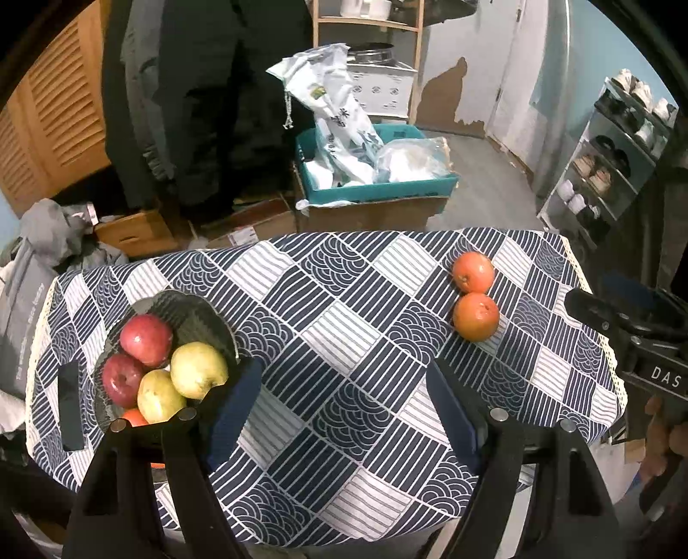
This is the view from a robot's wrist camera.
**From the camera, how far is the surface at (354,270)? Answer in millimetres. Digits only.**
366

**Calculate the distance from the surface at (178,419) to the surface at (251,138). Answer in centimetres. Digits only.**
62.7

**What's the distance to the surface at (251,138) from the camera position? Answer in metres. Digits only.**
0.521

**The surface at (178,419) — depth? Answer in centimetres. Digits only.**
6.6

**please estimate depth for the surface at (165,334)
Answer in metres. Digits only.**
0.277

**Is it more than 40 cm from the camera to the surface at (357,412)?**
no

